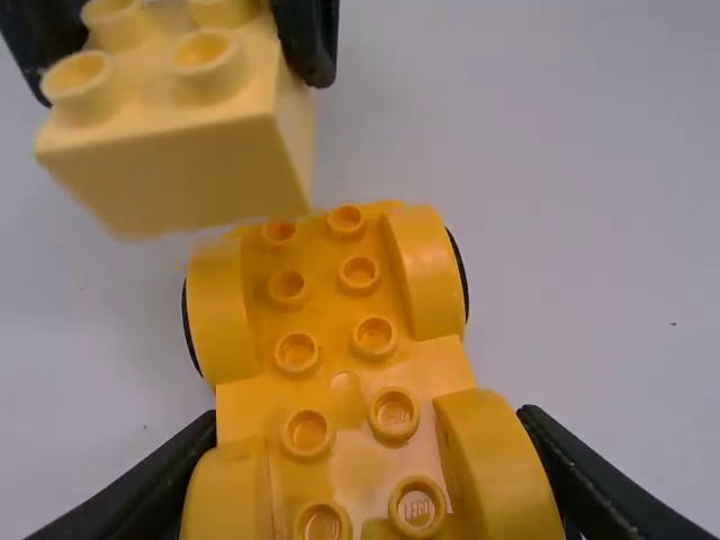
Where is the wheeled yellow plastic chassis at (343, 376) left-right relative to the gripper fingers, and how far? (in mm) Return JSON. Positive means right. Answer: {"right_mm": -6}
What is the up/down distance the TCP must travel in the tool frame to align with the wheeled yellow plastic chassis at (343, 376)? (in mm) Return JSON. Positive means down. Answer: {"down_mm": -17}
